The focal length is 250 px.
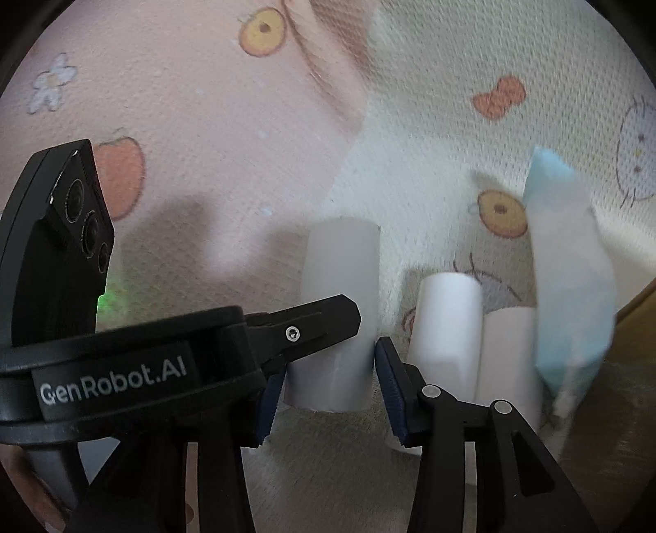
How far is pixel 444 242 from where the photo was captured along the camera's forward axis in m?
0.201

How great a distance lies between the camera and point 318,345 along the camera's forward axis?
0.308ft

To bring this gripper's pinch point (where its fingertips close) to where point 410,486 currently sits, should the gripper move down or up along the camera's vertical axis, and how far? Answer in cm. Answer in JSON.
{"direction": "down", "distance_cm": 10.8}

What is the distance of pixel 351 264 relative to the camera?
0.425ft

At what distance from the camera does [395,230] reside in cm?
21.9

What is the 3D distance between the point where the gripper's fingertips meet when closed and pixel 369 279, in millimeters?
40

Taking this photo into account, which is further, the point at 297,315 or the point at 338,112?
the point at 338,112

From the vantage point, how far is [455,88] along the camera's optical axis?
0.170m

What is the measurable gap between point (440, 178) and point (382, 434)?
0.766 feet

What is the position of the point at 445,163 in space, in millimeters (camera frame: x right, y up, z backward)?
(121, 118, -224)

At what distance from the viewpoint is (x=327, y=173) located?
23.9 centimetres

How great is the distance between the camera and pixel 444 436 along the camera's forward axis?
2.20 inches

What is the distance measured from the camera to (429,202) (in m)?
0.219

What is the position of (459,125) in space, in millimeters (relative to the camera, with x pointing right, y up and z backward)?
(134, 155, -199)

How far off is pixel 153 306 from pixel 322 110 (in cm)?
24.6

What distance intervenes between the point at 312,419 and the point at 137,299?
0.177 m

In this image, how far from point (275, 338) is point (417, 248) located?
0.165m

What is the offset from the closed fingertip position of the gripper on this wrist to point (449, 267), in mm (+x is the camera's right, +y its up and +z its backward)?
(99, 45, -63)

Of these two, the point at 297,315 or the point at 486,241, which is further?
the point at 486,241

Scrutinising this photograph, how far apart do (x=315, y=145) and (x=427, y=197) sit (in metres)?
0.124

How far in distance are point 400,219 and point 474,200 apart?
0.079 m

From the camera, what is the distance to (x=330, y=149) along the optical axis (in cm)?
23.7

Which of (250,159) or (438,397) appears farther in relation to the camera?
(250,159)

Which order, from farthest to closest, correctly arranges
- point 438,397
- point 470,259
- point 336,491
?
point 470,259, point 336,491, point 438,397

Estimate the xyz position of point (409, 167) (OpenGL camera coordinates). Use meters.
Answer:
(0.083, 0.112, -0.232)

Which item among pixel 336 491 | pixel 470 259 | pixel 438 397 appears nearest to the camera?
pixel 438 397

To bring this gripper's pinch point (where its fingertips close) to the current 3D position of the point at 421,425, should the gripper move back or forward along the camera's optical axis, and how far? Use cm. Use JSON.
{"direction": "back", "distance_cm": 6.3}
